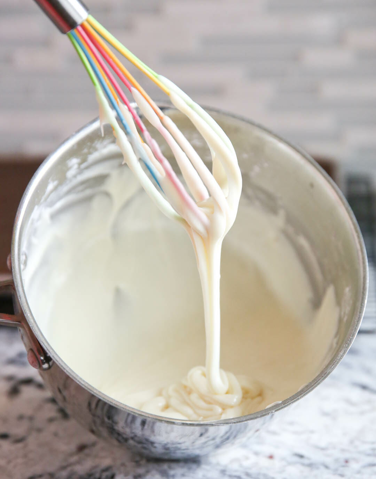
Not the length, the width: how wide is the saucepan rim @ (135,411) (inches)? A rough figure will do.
8 inches
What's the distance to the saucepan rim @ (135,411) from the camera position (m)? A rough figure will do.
0.42 meters
